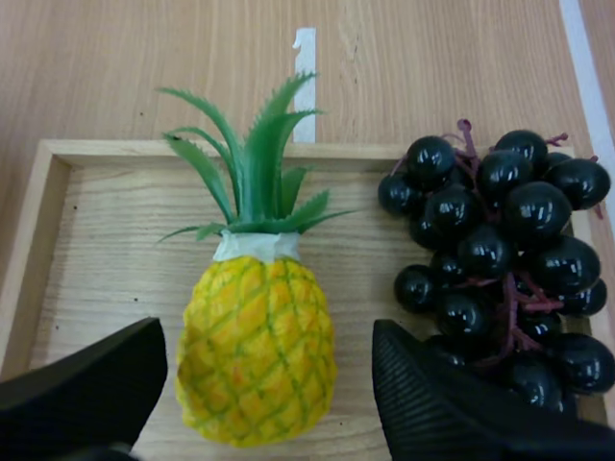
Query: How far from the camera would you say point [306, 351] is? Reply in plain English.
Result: It's 4.7 inches away.
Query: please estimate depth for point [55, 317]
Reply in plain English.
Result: Roughly 6.8 inches from the viewpoint.
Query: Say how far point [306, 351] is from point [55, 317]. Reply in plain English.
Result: Estimated: 5.2 inches.
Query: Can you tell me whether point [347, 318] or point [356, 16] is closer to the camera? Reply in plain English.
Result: Point [347, 318].
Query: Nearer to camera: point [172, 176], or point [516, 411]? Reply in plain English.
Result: point [516, 411]
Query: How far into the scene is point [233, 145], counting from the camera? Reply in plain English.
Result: 5.5 inches or so.
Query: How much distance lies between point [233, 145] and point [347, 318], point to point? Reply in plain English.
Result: I'd say 3.6 inches.
